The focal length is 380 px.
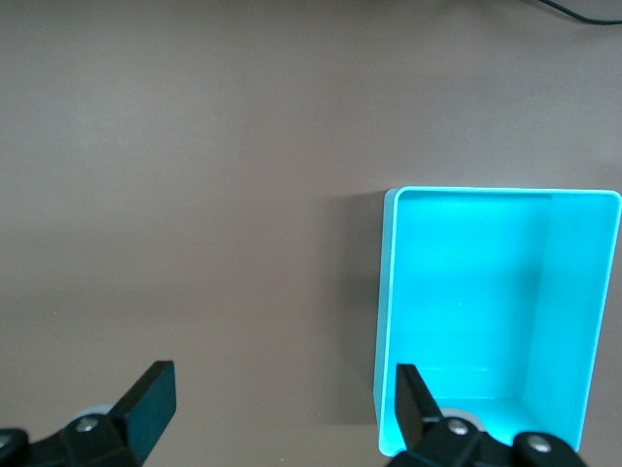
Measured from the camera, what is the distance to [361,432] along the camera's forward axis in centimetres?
54.9

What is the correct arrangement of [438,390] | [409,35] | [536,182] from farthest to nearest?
[438,390] → [536,182] → [409,35]

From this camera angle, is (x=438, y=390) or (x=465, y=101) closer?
(x=465, y=101)

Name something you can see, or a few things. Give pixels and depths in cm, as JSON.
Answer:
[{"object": "turquoise bin", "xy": [384, 321], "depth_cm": 45.4}]

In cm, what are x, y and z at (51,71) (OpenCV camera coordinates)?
(-31.9, -19.9, 45.5)

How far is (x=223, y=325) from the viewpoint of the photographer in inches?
20.35

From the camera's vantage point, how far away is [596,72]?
460 millimetres

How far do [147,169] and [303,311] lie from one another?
0.28 meters

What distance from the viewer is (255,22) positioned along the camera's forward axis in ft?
1.47

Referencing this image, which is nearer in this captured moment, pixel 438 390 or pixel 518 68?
pixel 518 68

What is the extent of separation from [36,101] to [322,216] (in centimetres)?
38.2

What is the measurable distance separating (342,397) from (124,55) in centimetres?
53.2

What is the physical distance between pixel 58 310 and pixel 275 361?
305 mm

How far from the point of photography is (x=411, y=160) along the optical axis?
18.82 inches

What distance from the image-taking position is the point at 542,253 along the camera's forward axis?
501mm

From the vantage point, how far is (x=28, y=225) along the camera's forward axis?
1.604ft

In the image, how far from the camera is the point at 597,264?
0.41m

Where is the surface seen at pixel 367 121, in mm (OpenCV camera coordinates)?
(68, -142, 469)
